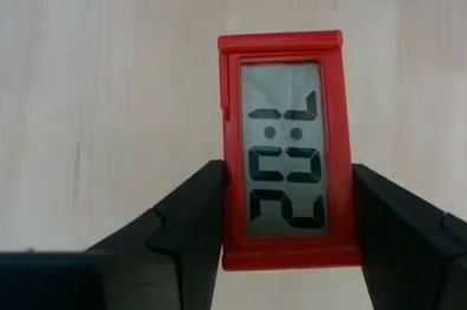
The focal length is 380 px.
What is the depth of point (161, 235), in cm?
6.4
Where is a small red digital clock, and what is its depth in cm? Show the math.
Position in the image: (288, 143)
Edge pixels: (283, 33), (291, 268)
Apparent span = √((291 - 283)² + (268 - 33)²) = 235 px
Real span ≈ 6.1 cm
Depth = focal length × real span / apparent span = 380 × 6.1 / 235 = 9.9 cm
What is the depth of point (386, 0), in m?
0.211
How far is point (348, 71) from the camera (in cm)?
20.4
